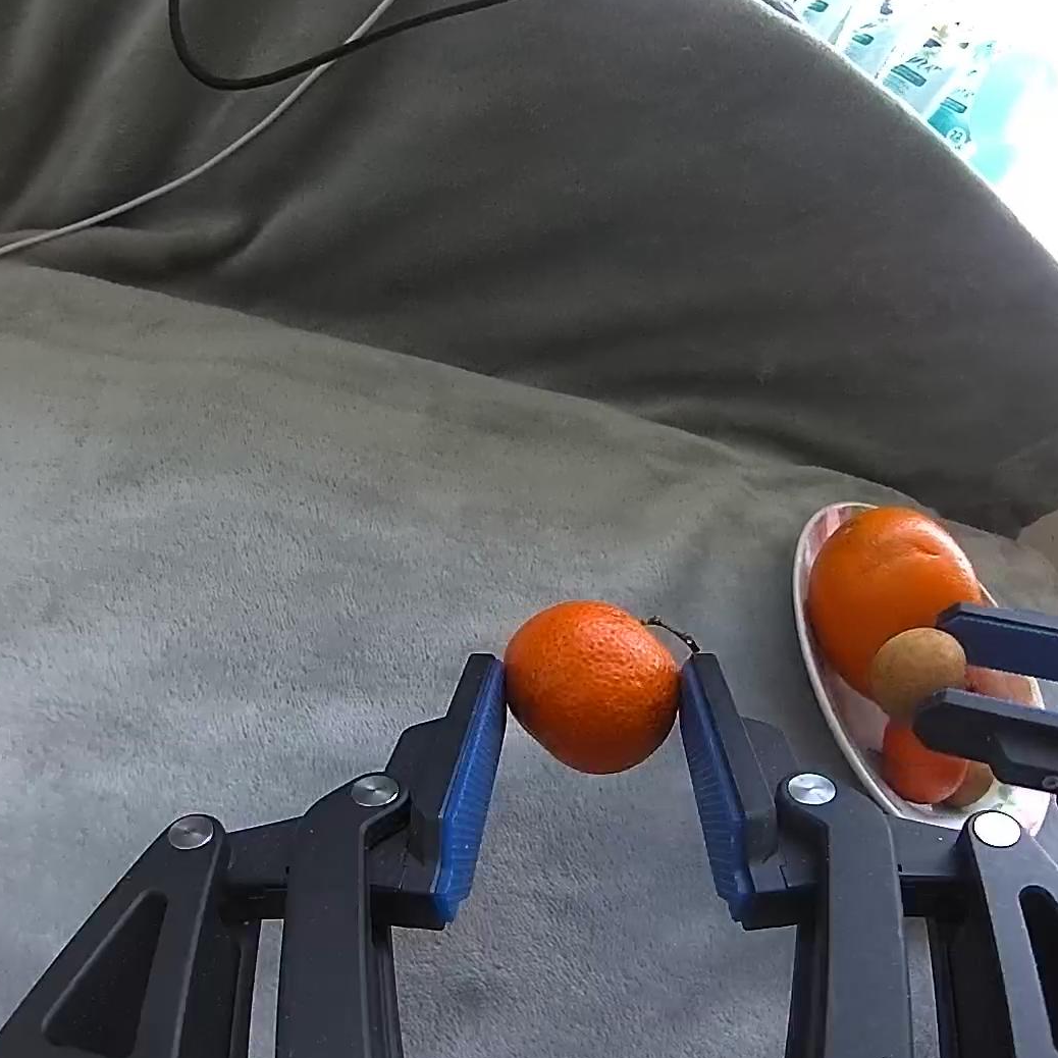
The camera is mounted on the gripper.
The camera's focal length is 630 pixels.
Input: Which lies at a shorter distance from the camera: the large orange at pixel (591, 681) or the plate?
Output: The large orange is nearer the lens.
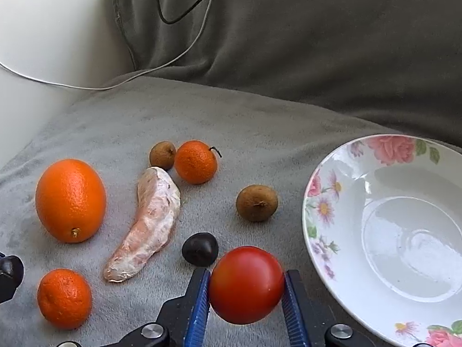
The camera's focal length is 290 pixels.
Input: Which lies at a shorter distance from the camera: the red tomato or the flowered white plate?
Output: The red tomato is nearer the lens.
